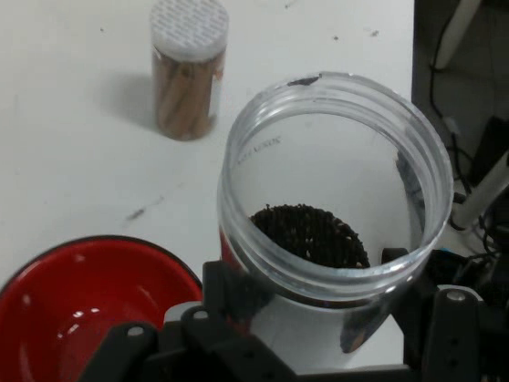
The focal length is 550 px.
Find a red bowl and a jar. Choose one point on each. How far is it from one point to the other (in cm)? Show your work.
Red bowl: pixel (92, 284), depth: about 41.7 cm
Jar: pixel (187, 27), depth: about 43.6 cm
Difference across the image: about 21.3 cm
Depth difference = 43.6 - 41.7 = 1.9 cm
Straight-line distance = sqrt(difference across the image^2 + depth difference^2) = sqrt(21.3^2 + 1.9^2) = 21.4 cm
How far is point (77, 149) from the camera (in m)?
0.512
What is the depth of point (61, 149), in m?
0.510
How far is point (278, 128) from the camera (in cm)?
19.1
